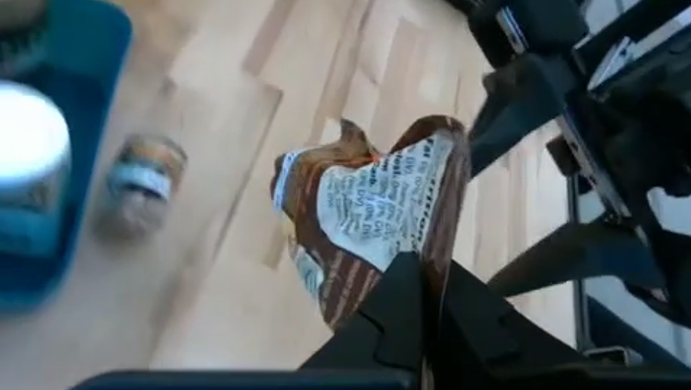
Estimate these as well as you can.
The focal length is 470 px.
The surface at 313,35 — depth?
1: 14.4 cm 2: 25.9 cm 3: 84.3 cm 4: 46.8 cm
4

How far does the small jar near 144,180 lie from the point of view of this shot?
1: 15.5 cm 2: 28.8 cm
2

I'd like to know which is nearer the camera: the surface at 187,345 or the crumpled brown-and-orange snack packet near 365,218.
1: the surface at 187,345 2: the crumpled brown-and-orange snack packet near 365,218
2

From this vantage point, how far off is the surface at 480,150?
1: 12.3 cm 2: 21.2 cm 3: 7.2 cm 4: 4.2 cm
2

